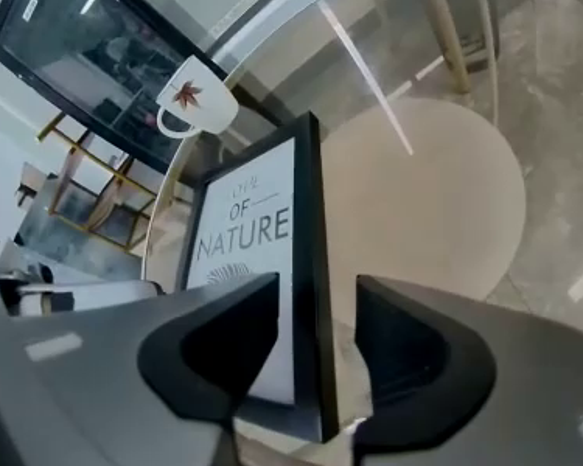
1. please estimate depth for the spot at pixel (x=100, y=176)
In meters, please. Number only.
1.172
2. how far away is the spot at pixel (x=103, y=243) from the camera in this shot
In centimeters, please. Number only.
139.0
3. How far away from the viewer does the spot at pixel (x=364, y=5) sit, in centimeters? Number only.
26.5
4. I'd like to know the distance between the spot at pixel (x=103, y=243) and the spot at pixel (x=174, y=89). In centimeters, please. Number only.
161.3
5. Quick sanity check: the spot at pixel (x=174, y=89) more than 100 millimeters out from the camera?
yes
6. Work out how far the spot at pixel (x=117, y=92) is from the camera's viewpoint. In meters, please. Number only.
0.484
